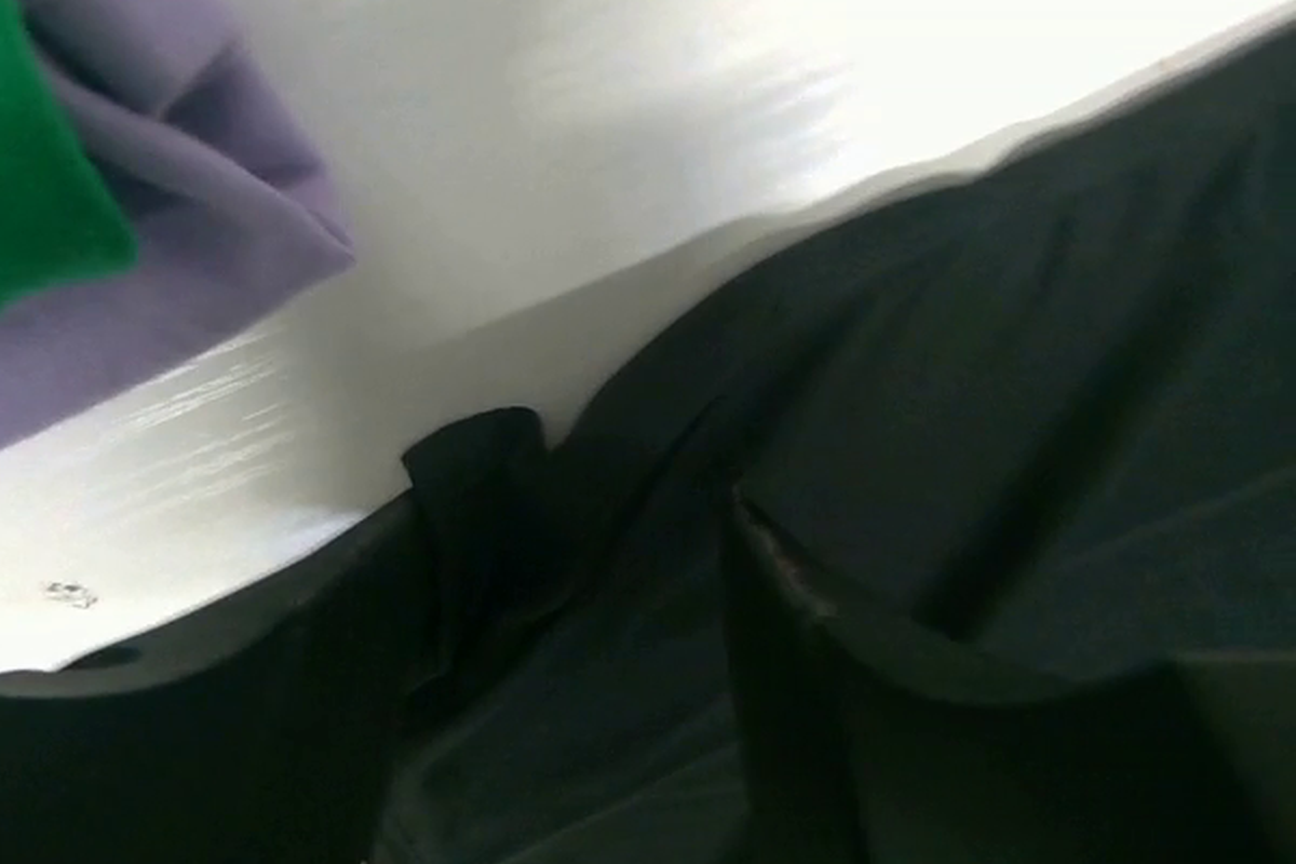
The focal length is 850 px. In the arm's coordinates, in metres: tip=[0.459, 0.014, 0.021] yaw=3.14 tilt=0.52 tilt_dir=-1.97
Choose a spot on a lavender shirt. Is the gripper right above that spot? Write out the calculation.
Lavender shirt: at (219, 182)
Going straight down, the gripper lands at: (564, 485)
Offset right in the picture ≈ -0.043 m
Offset up in the picture ≈ 0.060 m
Picture right, in the arm's axes = (cos(yaw), sin(yaw)) = (cos(3.14), sin(3.14)) = (-1.000, 0.002)
Picture up, in the arm's axes = (-sin(yaw), cos(yaw)) = (-0.002, -1.000)
Move = offset right × picture right + offset up × picture up = -0.043 × (-1.000, 0.002) + 0.060 × (-0.002, -1.000) = (0.043, -0.060) m
Target = tip + move = (0.459, 0.014) + (0.043, -0.060) = (0.502, -0.046) m
Length of the move = √(0.043² + (-0.060)²) = 0.074 m
Lined up (within 0.02 m)? 0.074 ≥ 0.02, so no
